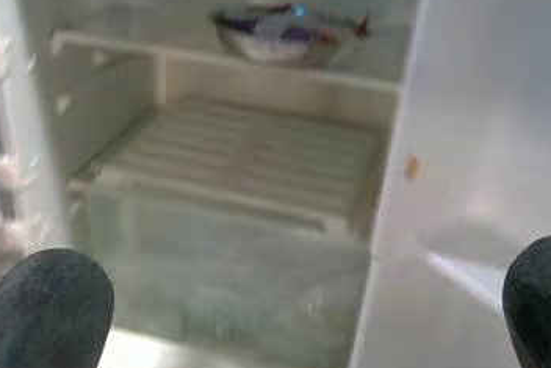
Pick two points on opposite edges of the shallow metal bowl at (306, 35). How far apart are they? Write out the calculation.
True size ≈ 13.8 cm
Edge pixels: (218, 35), (368, 35)
Apparent size = 368 − 218 = 150 px
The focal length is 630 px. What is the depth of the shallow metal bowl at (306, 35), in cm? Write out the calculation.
Depth = focal length × true size ÷ apparent size = 630 × 13.8 ÷ 150 = 58.0 cm
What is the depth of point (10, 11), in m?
0.56
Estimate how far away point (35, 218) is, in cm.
67.5
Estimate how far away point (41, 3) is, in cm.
60.1
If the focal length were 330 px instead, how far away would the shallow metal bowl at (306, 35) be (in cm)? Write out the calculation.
Depth = focal length × true size ÷ apparent size = 330 × 13.8 ÷ 150 = 30.4 cm
